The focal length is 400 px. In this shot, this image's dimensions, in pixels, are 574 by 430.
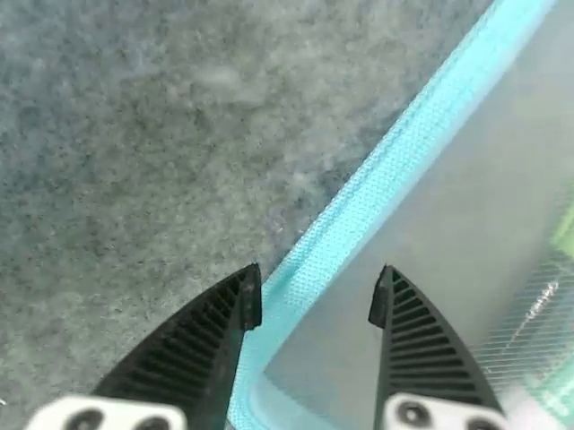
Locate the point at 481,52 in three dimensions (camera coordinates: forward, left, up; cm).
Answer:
(12.8, -5.8, 5.1)

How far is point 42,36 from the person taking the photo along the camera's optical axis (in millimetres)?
117

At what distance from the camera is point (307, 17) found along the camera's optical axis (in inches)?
4.81

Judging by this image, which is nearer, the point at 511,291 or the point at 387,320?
the point at 387,320

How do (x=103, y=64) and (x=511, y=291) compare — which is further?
(x=511, y=291)

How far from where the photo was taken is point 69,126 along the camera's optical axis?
12.3 centimetres

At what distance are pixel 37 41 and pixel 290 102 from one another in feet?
0.25

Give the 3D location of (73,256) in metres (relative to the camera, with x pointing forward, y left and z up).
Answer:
(0.131, 0.072, -0.013)

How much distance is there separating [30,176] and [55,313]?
0.04m

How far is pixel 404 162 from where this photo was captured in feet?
0.43

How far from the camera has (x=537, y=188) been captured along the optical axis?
138 mm

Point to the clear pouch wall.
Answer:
[476,188]

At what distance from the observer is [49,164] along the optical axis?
12.5 centimetres

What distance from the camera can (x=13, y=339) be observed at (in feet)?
0.45

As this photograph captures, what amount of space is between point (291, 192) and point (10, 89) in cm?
8.9

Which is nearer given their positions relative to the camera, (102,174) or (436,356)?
(436,356)

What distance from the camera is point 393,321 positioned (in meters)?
0.10

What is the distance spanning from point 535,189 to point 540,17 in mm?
55
